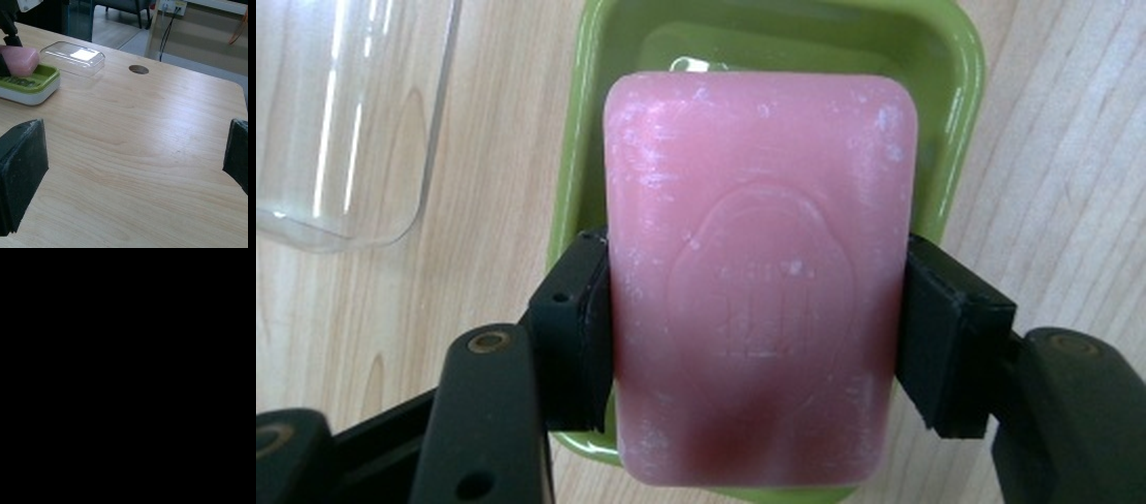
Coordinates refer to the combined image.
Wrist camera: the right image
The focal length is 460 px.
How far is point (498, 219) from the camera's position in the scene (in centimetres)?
15.4

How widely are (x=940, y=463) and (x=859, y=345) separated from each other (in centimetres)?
10.7

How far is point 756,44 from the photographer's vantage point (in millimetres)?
118

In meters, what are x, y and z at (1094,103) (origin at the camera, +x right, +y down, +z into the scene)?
(0.108, -0.041, 0.124)

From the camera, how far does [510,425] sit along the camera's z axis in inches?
2.09

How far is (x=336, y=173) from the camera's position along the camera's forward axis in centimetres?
16.0

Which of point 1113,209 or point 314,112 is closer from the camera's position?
point 1113,209

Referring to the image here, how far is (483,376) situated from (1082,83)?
0.161 m

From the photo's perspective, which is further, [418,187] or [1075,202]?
[418,187]

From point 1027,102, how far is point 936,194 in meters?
0.053

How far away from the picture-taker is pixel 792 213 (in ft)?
0.211

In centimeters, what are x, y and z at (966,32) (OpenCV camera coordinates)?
(5.6, -4.7, 9.6)

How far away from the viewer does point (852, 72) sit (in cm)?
11.1

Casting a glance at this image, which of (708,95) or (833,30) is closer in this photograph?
(708,95)

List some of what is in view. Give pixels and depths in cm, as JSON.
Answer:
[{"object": "pink soap", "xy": [756, 284], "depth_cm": 6.6}, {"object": "green dish", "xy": [803, 51], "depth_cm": 11.5}]

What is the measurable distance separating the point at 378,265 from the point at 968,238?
198 mm

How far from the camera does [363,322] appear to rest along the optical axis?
0.553ft

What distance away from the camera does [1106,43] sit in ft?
0.399
